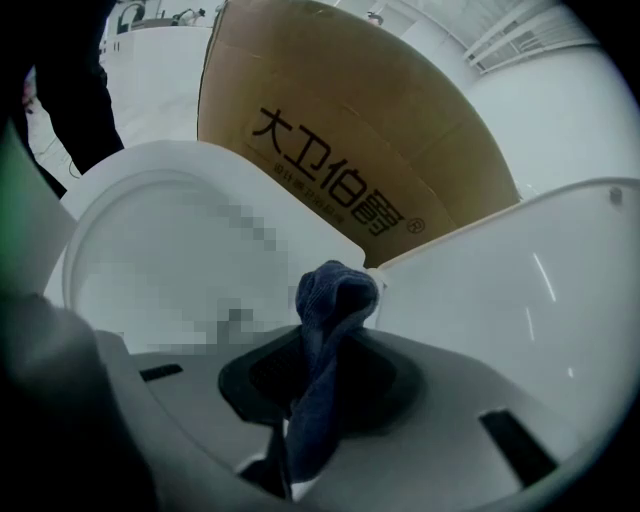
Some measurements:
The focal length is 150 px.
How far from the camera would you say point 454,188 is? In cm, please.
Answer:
19.0 centimeters
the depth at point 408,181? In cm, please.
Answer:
22.2 centimeters
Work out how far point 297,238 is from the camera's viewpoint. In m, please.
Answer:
0.198 meters
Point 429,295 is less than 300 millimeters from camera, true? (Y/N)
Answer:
Y
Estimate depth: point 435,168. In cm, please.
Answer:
18.6 centimeters
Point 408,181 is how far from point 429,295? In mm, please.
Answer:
188 millimeters
